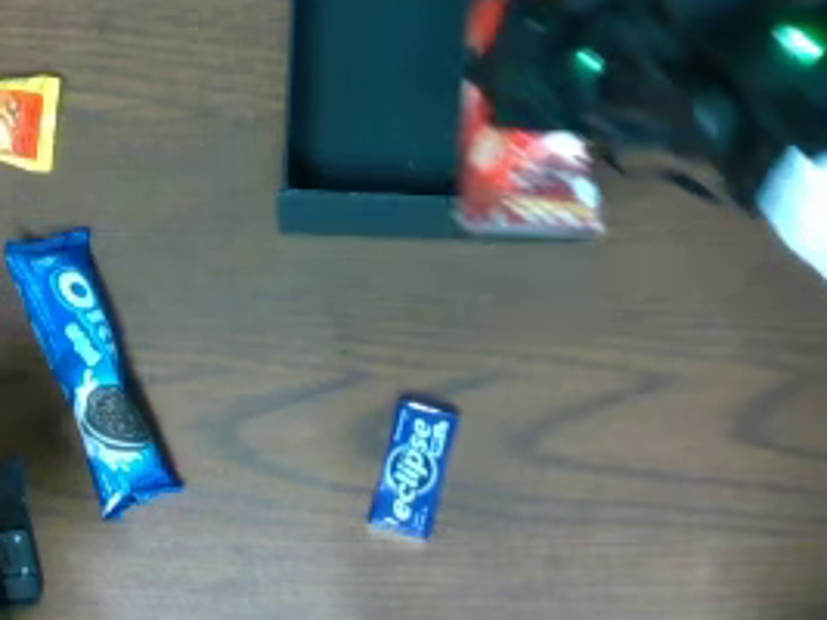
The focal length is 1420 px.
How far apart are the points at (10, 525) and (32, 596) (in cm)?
4.3
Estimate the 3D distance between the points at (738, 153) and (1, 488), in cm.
41.8
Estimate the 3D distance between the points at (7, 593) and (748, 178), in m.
0.45
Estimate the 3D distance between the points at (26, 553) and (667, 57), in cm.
41.7
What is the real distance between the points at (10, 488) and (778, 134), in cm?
43.7
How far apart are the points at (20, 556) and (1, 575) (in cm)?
1.6
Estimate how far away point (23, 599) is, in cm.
74.1
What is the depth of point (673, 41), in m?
0.51
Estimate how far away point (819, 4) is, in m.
0.48
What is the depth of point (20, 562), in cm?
73.0
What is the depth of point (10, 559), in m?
0.73
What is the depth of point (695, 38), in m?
0.49
